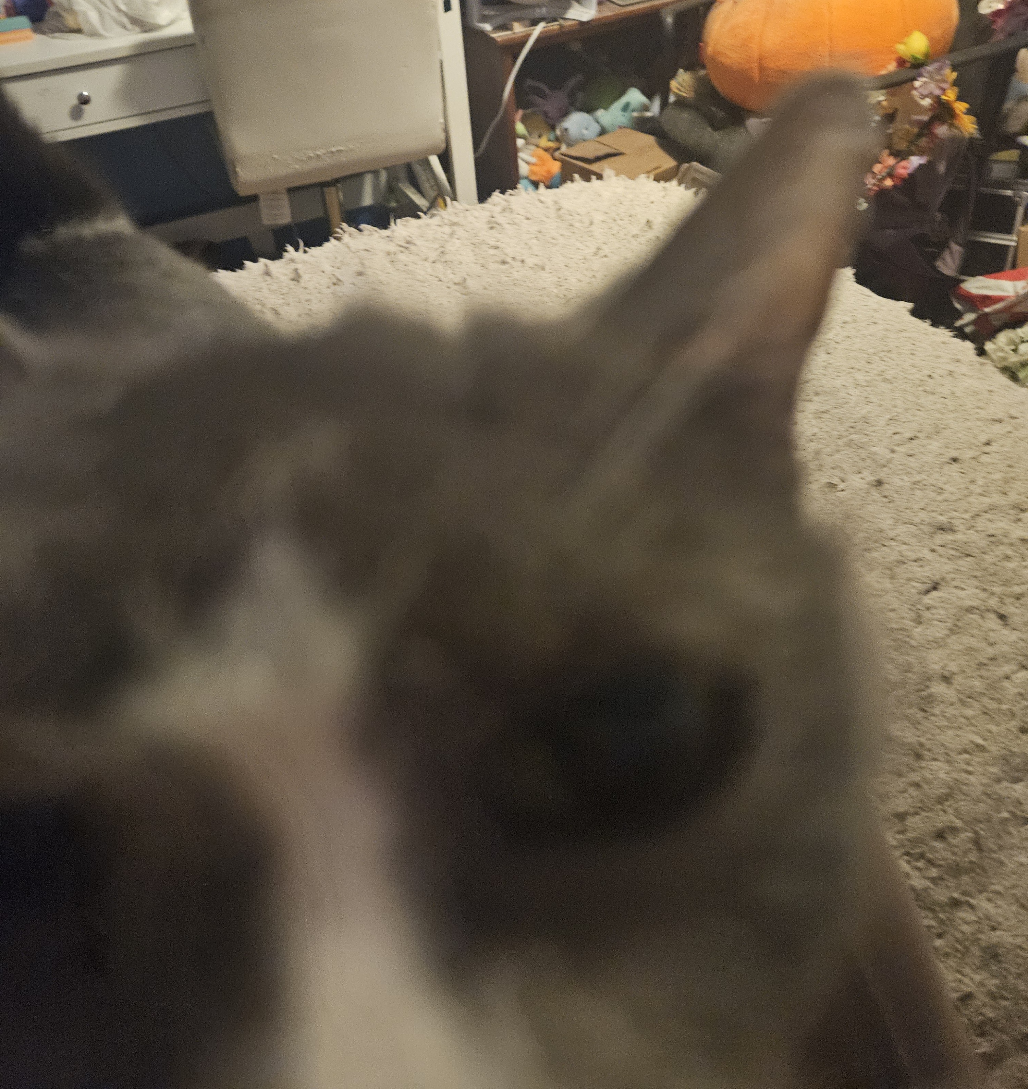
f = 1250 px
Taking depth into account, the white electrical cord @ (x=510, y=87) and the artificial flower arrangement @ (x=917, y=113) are 884 mm apart.
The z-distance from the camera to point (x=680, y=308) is 1171 mm.
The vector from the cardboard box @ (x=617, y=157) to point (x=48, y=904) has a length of 2091 mm.
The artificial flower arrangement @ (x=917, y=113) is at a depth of 2202 mm.
